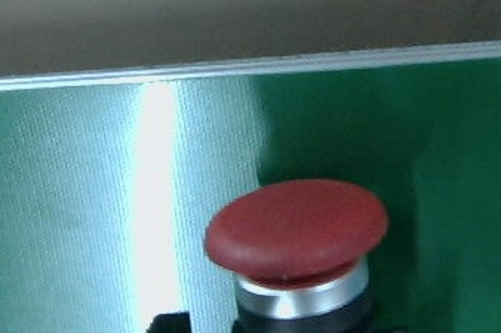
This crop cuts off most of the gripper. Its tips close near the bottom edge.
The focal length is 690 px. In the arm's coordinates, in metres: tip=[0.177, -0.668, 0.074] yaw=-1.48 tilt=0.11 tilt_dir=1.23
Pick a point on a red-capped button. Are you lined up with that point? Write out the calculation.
Red-capped button: pixel (289, 233)
Where the gripper would land: (397, 324)
Offset right in the picture ≈ -0.021 m
Offset up in the picture ≈ 0.027 m
Picture right, in the arm's axes = (cos(yaw), sin(yaw)) = (cos(-1.48), sin(-1.48)) = (0.091, -0.996)
Picture up, in the arm's axes = (-sin(yaw), cos(yaw)) = (0.996, 0.091)
Move = offset right × picture right + offset up × picture up = -0.021 × (0.091, -0.996) + 0.027 × (0.996, 0.091) = (0.025, 0.023) m
Goal = tip + move = (0.177, -0.668) + (0.025, 0.023) = (0.202, -0.645) m
Distance to move = √(0.025² + 0.023²) = 0.034 m
Lined up (within 0.02 m)? 0.034 ≥ 0.02, so no
